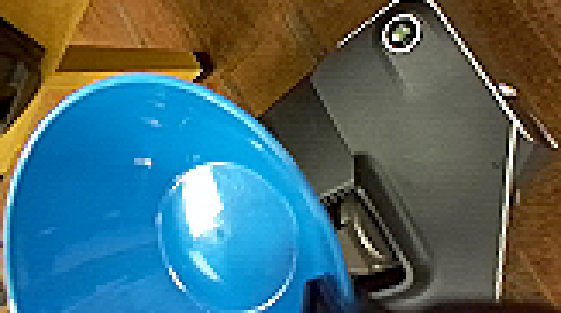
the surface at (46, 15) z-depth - 28.6 cm
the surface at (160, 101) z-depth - 12.2 cm
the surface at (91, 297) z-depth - 16.5 cm
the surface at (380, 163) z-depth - 51.6 cm
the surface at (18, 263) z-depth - 14.9 cm
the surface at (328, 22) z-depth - 82.0 cm
